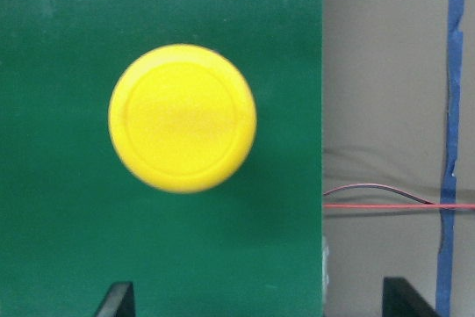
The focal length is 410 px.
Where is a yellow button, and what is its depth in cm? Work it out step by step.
Location: (183, 115)
Edges: (109, 118), (255, 118)
Size in the image = 255 - 109 = 146 px
Physical size ≈ 5.1 cm
Depth = focal length · physical size / size in the image = 410 · 5.1 / 146 = 14.3 cm
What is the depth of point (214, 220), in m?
0.18
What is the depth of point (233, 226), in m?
0.18
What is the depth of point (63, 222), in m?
0.18
